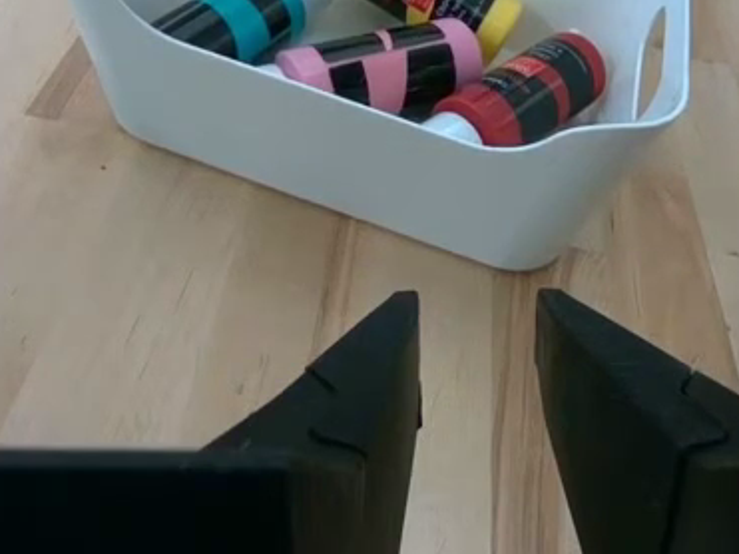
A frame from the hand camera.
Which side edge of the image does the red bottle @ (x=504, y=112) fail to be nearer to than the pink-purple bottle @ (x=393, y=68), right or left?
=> left
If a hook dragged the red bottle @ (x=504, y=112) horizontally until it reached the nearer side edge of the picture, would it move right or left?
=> right
